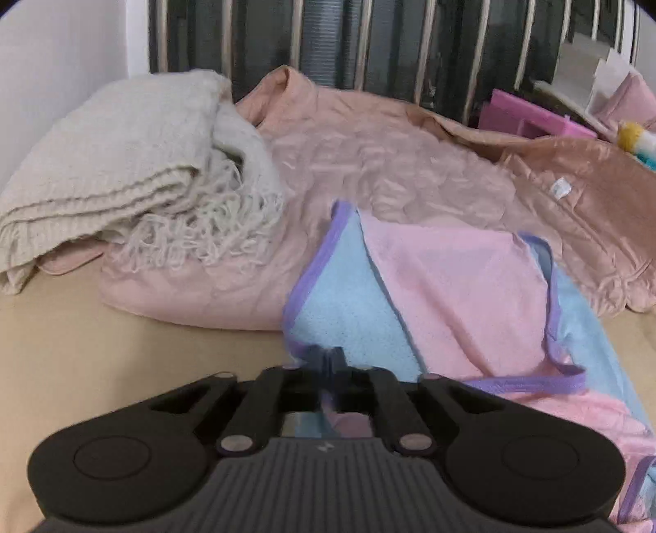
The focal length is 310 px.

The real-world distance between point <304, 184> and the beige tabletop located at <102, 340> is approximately 243 millimetres.
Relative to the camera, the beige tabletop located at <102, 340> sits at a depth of 166 millimetres.
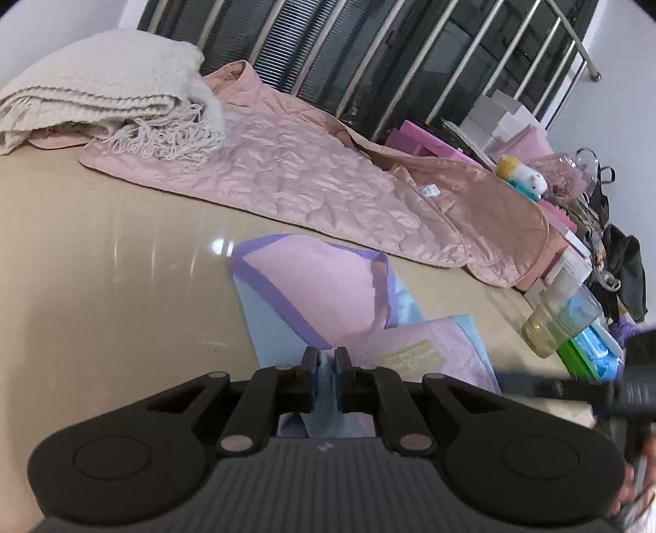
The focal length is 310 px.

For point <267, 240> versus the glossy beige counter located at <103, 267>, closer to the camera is the glossy beige counter located at <103, 267>.
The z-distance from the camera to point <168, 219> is 226 millimetres.
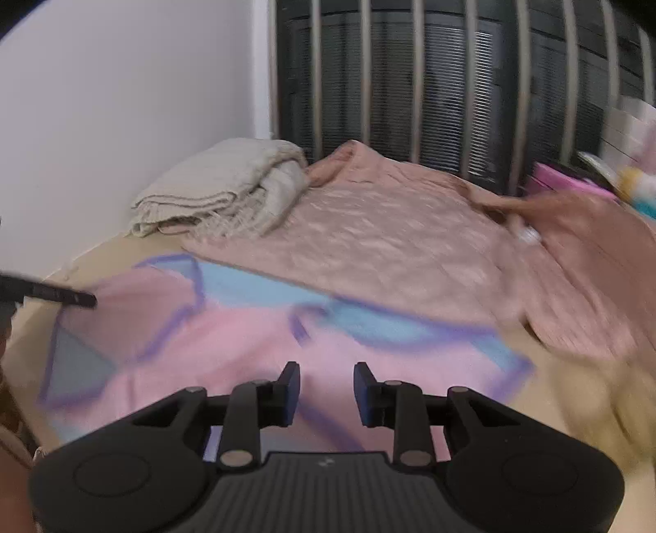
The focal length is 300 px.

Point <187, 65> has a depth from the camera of 539 millimetres.
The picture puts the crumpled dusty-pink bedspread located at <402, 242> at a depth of 425 millimetres.
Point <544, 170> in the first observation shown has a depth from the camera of 417 millimetres.
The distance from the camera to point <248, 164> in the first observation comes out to 236 millimetres.
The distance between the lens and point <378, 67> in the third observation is 623 millimetres.
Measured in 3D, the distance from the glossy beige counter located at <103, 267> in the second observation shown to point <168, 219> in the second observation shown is 78 millimetres.
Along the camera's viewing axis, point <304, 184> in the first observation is 314 millimetres out.
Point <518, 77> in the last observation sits 485 millimetres from the camera.
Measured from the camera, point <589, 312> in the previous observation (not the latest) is 282 millimetres away.
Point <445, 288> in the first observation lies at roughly 192 millimetres from the camera.
